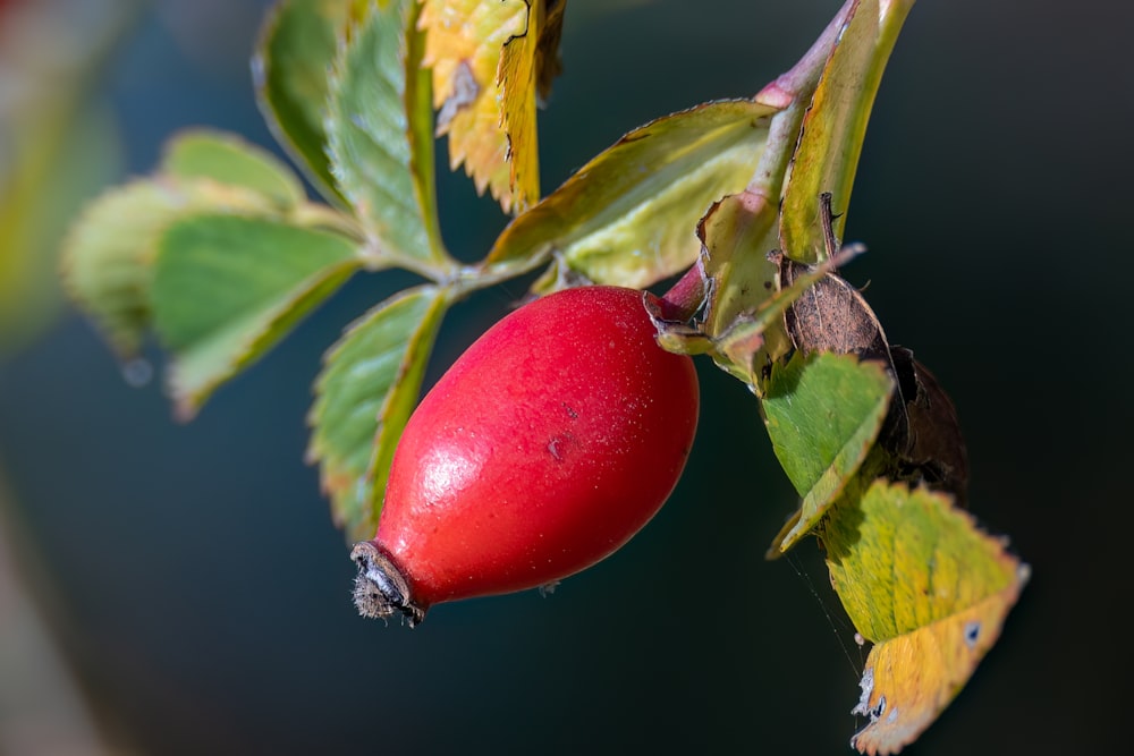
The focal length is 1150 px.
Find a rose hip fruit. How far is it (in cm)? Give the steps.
Pixel: (531, 456)
Opposite edges: (361, 612), (653, 340)
Size in the image = sqrt((653 - 361)^2 + (612 - 340)^2) = 399 px
Real size: about 2.0 cm
Distance = focal length * real size / size in the image = 1150 * 2.0 / 399 = 5.8 cm
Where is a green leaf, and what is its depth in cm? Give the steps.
Pixel: (643, 197)
Opposite edges: (489, 261), (772, 111)
Size in the image = sqrt((772 - 489)^2 + (261 - 111)^2) = 320 px
Real size: about 1.8 cm
Distance = focal length * real size / size in the image = 1150 * 1.8 / 320 = 6.5 cm
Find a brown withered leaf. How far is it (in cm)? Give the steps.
Pixel: (915, 385)
Opposite edges: (784, 256), (965, 499)
Size in the image = sqrt((965 - 784)^2 + (499 - 256)^2) = 303 px
Real size: about 1.4 cm
Distance = focal length * real size / size in the image = 1150 * 1.4 / 303 = 5.3 cm
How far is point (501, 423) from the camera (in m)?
0.056
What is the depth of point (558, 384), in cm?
5.7
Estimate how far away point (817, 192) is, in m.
0.058
